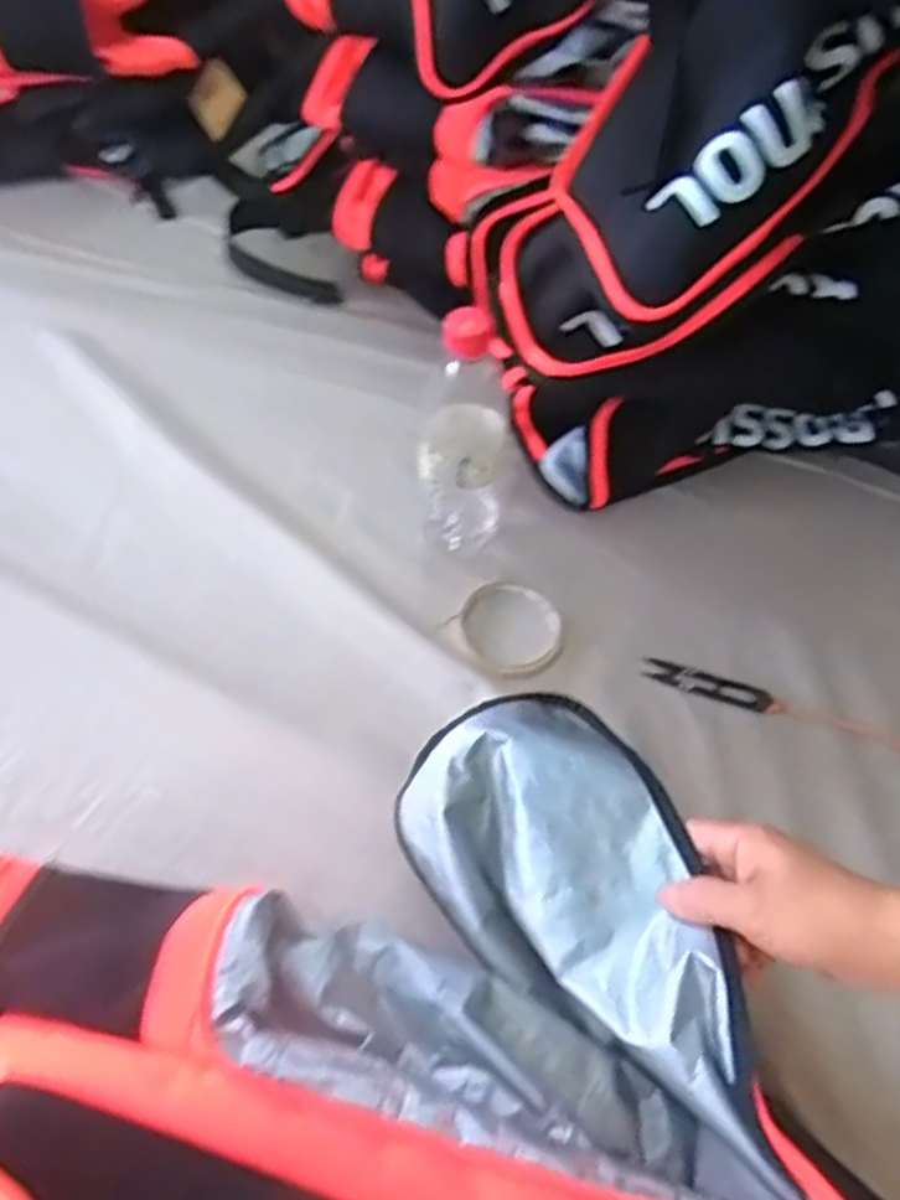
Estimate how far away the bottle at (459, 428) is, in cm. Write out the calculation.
Edges: (443, 320), (481, 547)
Actual size ≈ 17.8 cm
Size in pixels = √((481 − 443)² + (547 − 320)²) = 230 px
Focal length ≈ 890 px
Distance = focal length × actual size / size in pixels = 890 × 17.8 / 230 = 68.9 cm
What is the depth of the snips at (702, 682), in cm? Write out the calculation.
Edges: (645, 666), (779, 706)
Actual size ≈ 11.0 cm
Size in pixels = √((779 − 645)² + (706 − 666)²) = 140 px
Distance = focal length × actual size / size in pixels = 890 × 11.0 / 140 = 69.9 cm
